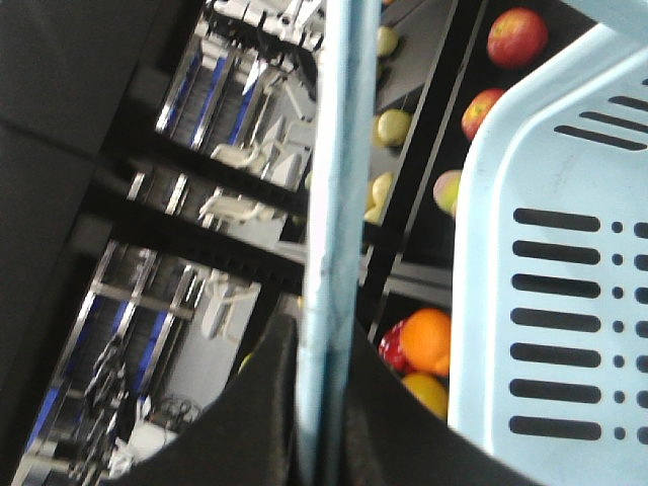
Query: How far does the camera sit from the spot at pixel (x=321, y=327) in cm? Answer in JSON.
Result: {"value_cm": 8.8}
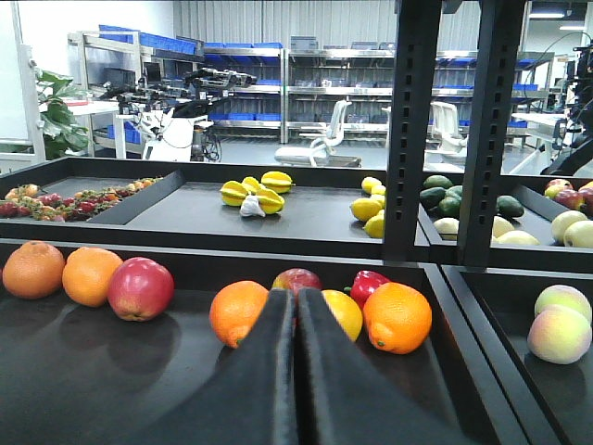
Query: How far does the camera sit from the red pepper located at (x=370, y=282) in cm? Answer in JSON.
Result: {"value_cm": 70.6}
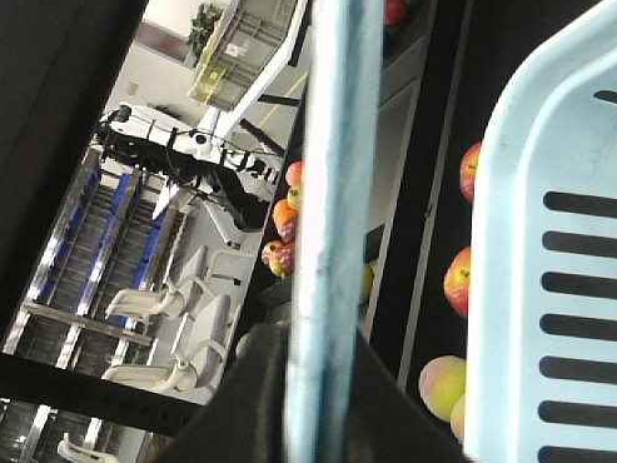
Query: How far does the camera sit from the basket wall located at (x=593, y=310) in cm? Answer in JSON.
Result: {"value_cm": 24.9}
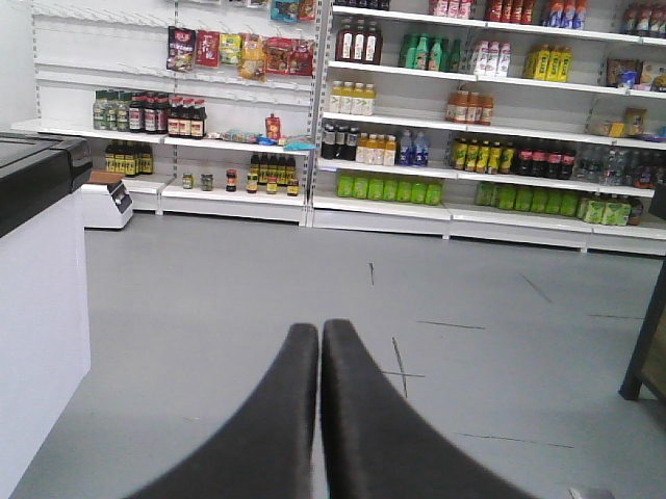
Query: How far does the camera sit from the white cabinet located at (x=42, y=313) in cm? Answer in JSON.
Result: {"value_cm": 86.6}
